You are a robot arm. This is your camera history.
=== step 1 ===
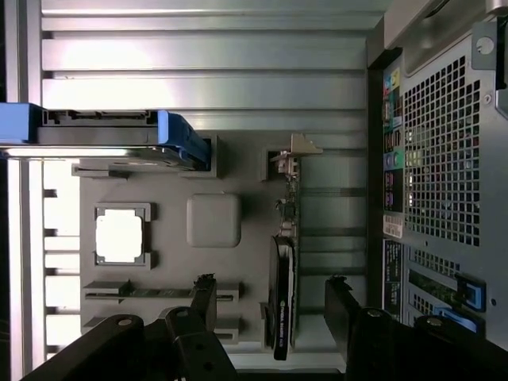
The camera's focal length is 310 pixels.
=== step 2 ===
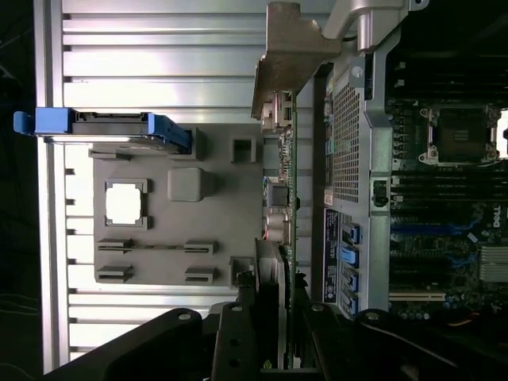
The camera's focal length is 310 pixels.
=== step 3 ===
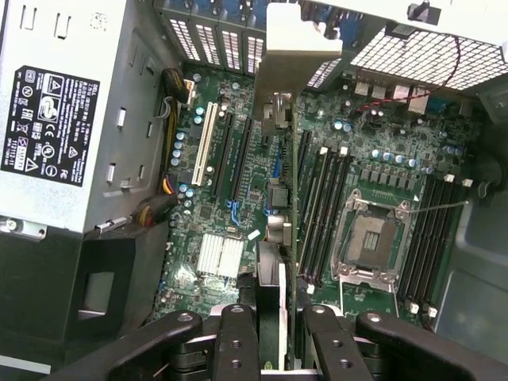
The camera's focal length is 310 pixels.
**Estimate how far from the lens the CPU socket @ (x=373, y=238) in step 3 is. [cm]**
34.0 cm.

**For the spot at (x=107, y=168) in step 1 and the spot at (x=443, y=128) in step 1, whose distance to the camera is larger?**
The spot at (x=107, y=168) in step 1.

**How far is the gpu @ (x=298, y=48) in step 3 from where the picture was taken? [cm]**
9.2 cm.

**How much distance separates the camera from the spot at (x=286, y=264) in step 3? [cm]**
13.6 cm.

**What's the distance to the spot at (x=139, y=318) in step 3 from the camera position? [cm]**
29.2 cm.

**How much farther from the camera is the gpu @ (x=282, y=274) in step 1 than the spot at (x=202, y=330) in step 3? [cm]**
13.1 cm.

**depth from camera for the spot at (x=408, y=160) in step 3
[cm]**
33.3 cm.

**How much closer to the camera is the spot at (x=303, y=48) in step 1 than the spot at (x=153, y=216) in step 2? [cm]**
9.4 cm.

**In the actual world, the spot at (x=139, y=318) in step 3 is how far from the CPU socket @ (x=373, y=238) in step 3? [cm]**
25.2 cm.

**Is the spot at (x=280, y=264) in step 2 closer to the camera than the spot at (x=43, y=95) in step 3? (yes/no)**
Yes.

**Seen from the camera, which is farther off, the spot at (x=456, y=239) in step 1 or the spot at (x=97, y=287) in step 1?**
The spot at (x=97, y=287) in step 1.

